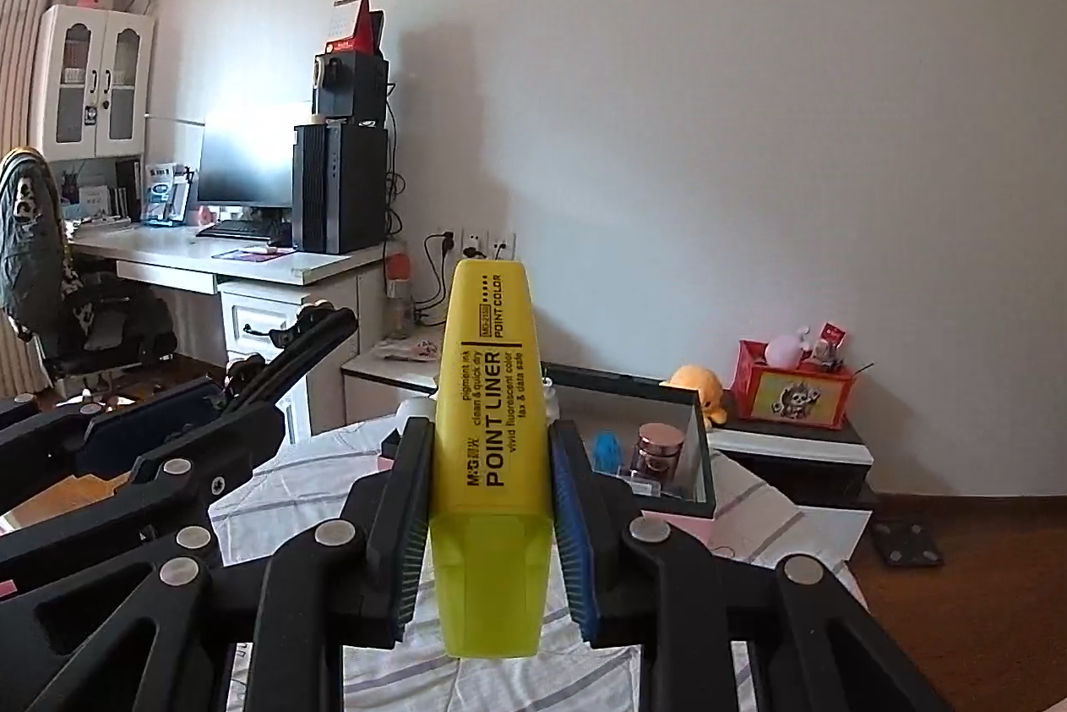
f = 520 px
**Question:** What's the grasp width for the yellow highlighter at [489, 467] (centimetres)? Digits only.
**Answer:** 2.4

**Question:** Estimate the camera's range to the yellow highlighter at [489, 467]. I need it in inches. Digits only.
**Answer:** 4.1

